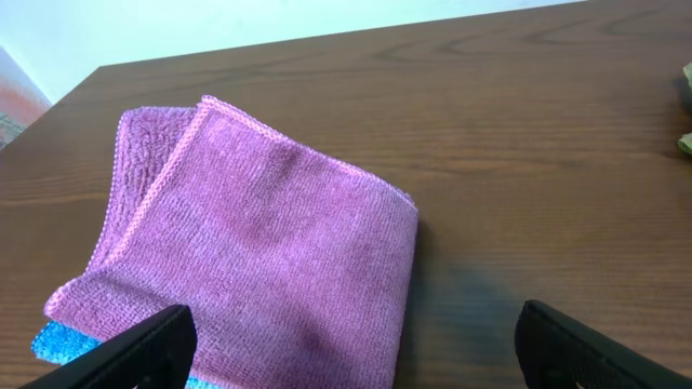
- To line up with the gripper, should the blue cloth seen at x=60, y=340 travel right or left across the picture?
- right
- Which side should the pink cloth seen at x=270, y=238 be moved toward, right or left in this photo, to come in line with the gripper?
- right
- If the robot picked up the pink cloth seen at x=270, y=238 and carried it over to the blue cloth seen at x=60, y=340, would it move up or down in the image?
- down
- If the gripper travels 0.17 meters the way it's pointing, do its fingertips stop short of the point level with the pink cloth seen at x=270, y=238? True or false?
- false
